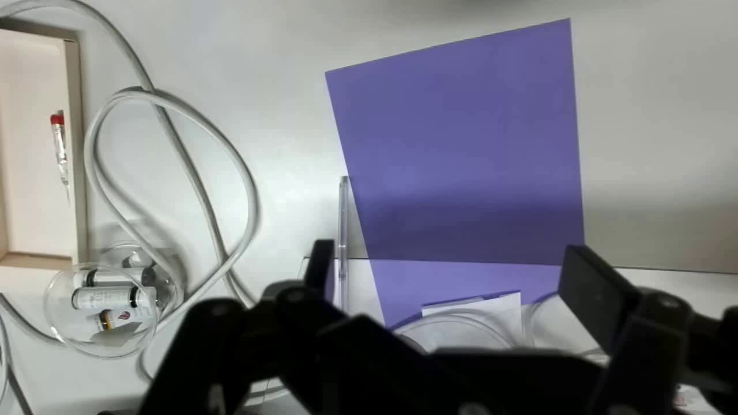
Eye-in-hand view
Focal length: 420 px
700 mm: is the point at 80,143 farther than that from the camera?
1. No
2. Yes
1

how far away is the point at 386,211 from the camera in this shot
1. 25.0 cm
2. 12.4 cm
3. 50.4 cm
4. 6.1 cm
3

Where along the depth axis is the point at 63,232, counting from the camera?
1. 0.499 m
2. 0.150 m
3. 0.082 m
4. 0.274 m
1

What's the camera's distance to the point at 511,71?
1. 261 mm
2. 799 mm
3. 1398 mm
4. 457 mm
4

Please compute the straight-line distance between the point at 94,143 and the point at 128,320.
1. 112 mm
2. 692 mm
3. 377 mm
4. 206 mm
4

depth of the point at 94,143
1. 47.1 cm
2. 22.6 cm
1

